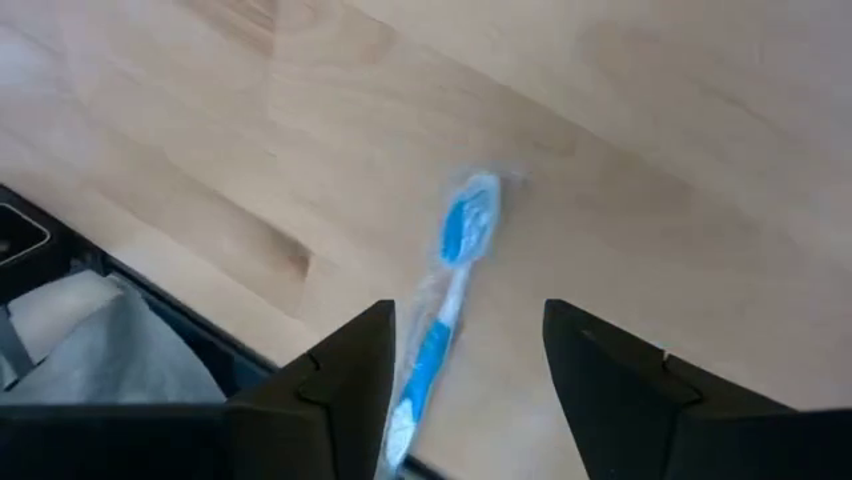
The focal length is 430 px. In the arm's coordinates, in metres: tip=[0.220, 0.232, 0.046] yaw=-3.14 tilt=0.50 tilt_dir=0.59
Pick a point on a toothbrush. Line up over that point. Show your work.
Toothbrush: at (471, 219)
Going straight down, the gripper lands at: (516, 224)
Gap right in the image ≈ -0.015 m
Gap up in the image ≈ -0.001 m
Image right, in the arm's axes = (cos(yaw), sin(yaw)) = (cos(-3.14), sin(-3.14)) = (-1.000, -0.002)
Image up, in the arm's axes = (-sin(yaw), cos(yaw)) = (0.002, -1.000)
Move = gap right · image right + gap up · image up = -0.015 · (-1.000, -0.002) + (-0.001) · (0.002, -1.000) = (0.015, 0.001) m
Goal = tip + move = (0.220, 0.232) + (0.015, 0.001) = (0.235, 0.233) m
Distance to move = √(0.015² + 0.001²) = 0.015 m
Lined up already (within 0.02 m)? 0.015 < 0.02, so yes
